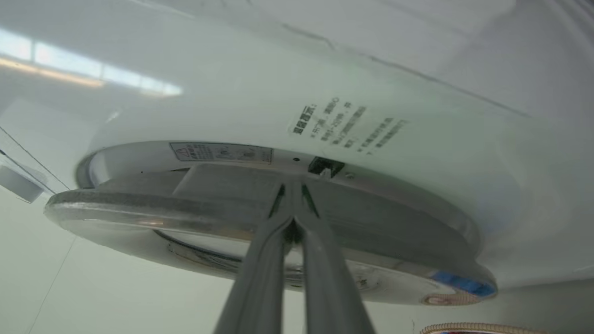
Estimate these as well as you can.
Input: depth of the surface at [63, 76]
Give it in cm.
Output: 11 cm
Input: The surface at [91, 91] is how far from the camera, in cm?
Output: 11 cm
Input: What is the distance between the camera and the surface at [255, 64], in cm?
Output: 9 cm
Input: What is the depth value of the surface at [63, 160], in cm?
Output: 18 cm
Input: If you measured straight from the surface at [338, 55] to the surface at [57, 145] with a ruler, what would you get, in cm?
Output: 20 cm
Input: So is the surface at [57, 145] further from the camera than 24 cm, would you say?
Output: no
